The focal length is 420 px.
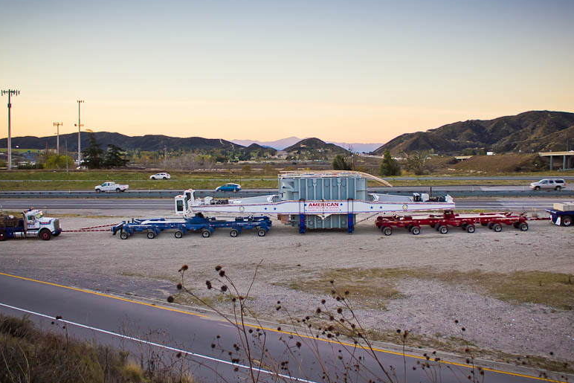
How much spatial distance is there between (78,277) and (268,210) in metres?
11.3

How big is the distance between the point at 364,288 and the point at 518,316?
15.6 ft

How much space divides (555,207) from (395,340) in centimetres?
2113

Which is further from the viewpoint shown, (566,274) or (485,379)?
(566,274)

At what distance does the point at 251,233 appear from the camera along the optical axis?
84.2 ft

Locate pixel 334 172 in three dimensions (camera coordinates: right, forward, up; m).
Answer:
(3.11, 27.52, 1.26)

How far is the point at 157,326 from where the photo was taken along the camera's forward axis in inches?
450

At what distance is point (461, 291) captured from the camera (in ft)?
46.3

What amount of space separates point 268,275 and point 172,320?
5.38 meters

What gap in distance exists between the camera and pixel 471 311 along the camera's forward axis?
12249mm

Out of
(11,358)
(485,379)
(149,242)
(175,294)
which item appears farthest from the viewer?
(149,242)

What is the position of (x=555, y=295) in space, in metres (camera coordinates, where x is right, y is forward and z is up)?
(8.68, 13.37, -3.37)

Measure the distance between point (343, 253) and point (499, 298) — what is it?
8.04 m

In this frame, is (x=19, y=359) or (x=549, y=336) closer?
(x=19, y=359)

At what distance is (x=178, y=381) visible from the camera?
7136 mm

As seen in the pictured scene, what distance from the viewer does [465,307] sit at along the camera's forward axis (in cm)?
1260

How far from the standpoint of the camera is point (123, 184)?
179 ft

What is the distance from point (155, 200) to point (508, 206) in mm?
33285

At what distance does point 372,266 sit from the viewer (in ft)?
57.8

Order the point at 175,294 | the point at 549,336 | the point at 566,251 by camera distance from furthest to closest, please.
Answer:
the point at 566,251
the point at 175,294
the point at 549,336

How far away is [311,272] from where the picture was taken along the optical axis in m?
16.9

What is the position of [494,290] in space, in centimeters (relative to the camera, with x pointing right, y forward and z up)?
(704, 1410, -335)

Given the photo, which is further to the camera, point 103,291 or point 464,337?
point 103,291
